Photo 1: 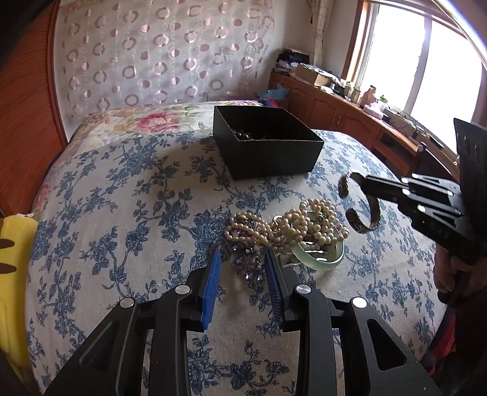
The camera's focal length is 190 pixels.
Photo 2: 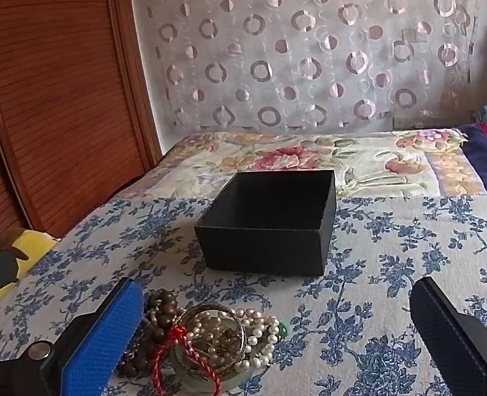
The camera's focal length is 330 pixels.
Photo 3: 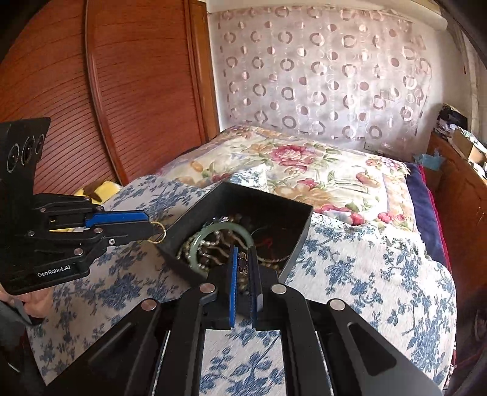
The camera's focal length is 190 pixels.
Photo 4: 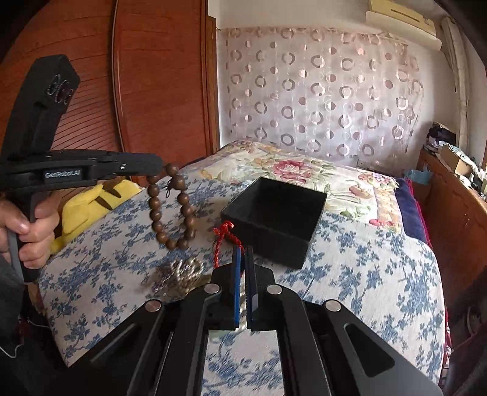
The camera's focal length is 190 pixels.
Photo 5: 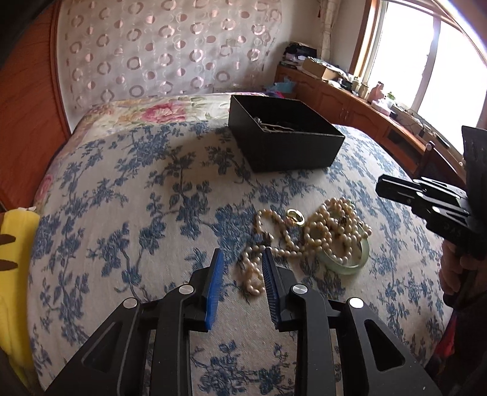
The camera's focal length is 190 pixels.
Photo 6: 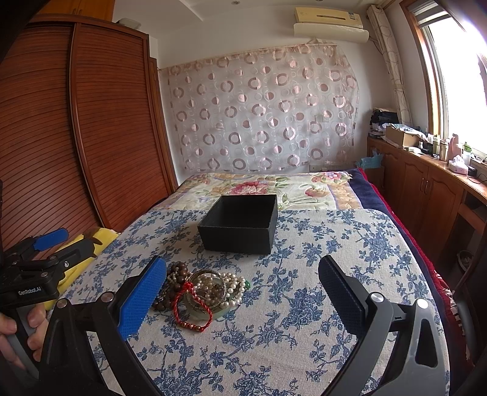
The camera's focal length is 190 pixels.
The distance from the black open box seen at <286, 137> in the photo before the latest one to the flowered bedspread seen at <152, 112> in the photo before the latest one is 105.9 cm.
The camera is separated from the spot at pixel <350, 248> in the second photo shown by 33.6 cm.
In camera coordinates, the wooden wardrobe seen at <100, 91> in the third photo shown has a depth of 54.6 cm.
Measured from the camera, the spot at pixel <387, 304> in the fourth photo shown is 16.9 cm away.
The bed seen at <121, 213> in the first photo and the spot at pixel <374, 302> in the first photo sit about 29.0 cm from each other.
